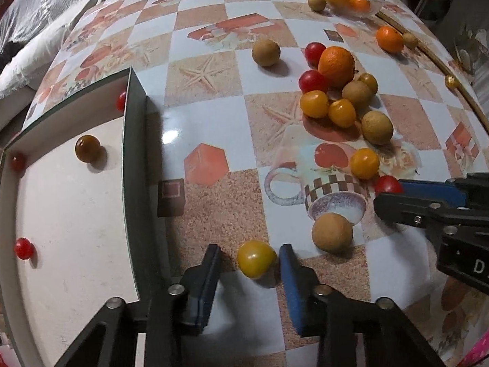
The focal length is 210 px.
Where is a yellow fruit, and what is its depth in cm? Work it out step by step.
Position in the image: (256, 256)
Opposite edges: (241, 271), (268, 244)
Apparent span = √((268 - 241)² + (271 - 244)²) = 38 px
Actual span ≈ 2.1 cm
Distance from the camera = focal length · actual span / apparent span = 210 · 2.1 / 38 = 11.6 cm
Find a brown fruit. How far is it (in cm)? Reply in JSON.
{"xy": [378, 129], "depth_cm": 12.9}
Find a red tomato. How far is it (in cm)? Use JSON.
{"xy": [311, 80], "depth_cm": 14.0}
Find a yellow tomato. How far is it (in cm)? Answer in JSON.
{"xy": [313, 103], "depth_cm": 13.7}
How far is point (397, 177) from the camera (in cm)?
14.0
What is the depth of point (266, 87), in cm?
15.8
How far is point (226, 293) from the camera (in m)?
0.12
